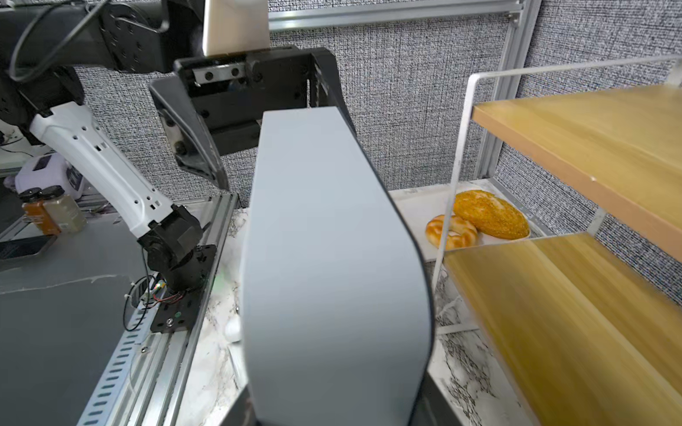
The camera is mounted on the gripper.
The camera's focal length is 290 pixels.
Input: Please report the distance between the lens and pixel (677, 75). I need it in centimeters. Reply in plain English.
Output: Relative to the camera, pixel (677, 75) sits at a depth of 27.5 cm.
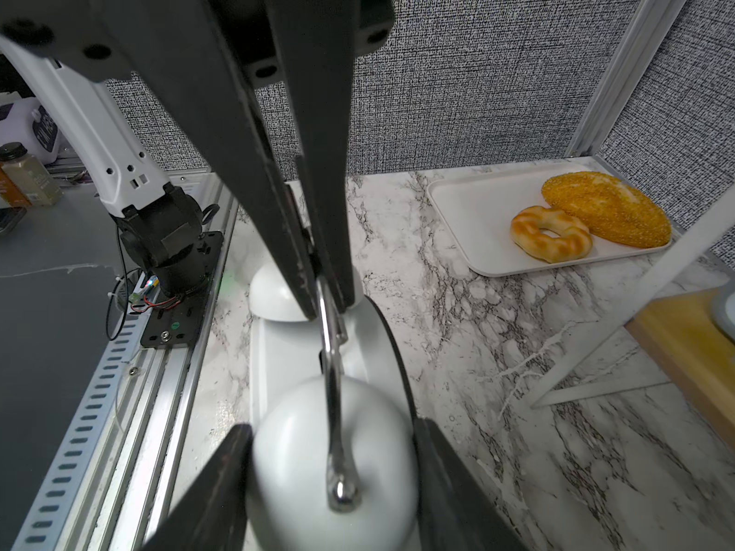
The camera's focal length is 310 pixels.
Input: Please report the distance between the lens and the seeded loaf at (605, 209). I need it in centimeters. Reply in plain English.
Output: Relative to the camera, the seeded loaf at (605, 209) sits at a depth of 49.3 cm.
